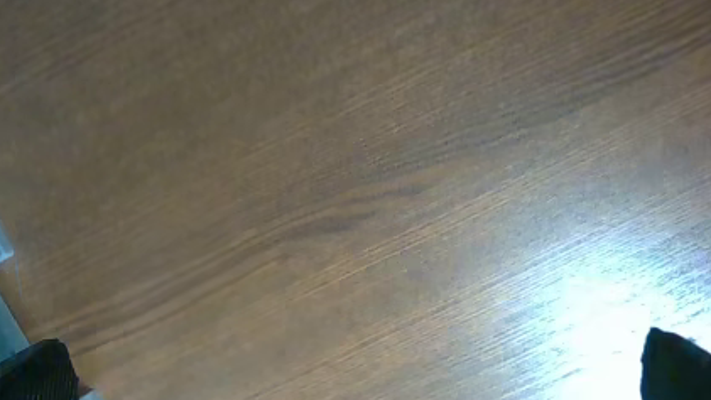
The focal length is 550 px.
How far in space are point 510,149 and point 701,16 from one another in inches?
5.84

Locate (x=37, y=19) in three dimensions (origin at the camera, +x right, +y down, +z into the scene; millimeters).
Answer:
(-203, -115, 334)

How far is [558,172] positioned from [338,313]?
0.548 feet

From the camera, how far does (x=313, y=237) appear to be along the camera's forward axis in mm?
353

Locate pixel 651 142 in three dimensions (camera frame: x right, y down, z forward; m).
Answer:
(0.189, -0.037, 0.355)

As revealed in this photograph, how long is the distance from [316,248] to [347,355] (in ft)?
0.237

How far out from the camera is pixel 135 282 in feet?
1.153

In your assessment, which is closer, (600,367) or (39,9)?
(39,9)

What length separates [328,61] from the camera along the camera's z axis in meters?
0.343

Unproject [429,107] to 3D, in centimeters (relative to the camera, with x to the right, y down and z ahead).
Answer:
(4.7, -5.9, 34.8)

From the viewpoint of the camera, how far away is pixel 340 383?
1.189 feet

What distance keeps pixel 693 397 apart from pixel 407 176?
0.272 metres

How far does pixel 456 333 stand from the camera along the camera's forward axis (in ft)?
1.188

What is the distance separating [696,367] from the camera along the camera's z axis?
83 millimetres

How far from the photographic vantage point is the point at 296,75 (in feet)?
1.126

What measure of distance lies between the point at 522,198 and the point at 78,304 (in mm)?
295

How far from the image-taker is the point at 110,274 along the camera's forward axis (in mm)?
350

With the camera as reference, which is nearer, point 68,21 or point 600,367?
point 68,21

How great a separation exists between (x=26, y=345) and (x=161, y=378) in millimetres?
91

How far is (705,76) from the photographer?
35.2 cm
